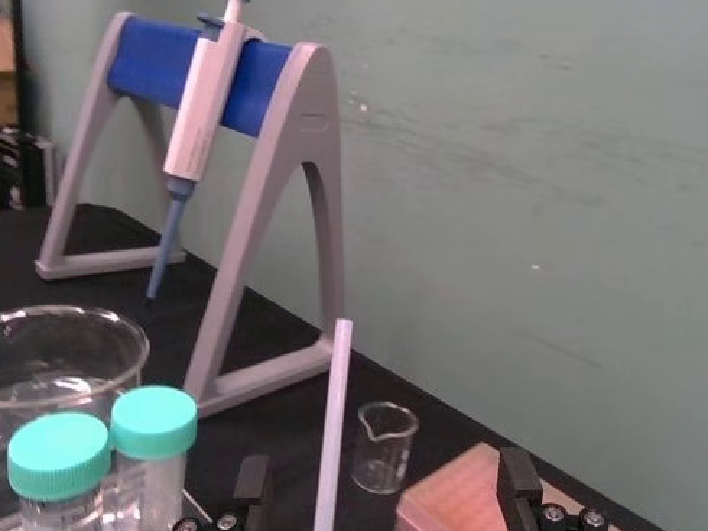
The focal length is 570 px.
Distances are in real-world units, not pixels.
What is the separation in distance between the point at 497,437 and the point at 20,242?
58.0 centimetres

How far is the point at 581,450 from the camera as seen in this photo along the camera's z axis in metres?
0.690

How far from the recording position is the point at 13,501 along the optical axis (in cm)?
23.8

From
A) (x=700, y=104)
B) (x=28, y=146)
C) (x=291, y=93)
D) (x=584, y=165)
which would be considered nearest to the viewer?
(x=291, y=93)

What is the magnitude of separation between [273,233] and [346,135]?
0.255 m

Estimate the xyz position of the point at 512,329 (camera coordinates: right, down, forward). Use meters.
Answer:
(0.203, 0.082, 0.730)

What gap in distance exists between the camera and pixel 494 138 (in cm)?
70.2

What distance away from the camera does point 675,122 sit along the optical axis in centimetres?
56.4

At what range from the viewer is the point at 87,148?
0.569 metres

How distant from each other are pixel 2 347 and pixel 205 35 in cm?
25.2

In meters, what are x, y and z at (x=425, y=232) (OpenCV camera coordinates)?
(0.100, -0.046, 0.798)

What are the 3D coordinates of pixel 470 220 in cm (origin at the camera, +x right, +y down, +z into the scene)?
(15.2, -5.8, 74.6)

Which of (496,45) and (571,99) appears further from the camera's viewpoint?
(496,45)

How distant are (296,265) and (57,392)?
2.342ft

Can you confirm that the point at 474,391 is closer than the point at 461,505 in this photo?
No

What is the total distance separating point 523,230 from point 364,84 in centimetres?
32.1

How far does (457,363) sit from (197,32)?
53.9 cm

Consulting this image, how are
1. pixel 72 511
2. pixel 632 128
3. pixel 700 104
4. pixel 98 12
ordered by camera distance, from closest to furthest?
pixel 72 511 → pixel 700 104 → pixel 632 128 → pixel 98 12

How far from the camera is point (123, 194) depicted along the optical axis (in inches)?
56.85

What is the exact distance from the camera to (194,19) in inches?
43.02

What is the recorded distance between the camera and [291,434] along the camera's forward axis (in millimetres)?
424

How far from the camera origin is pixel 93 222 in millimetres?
779
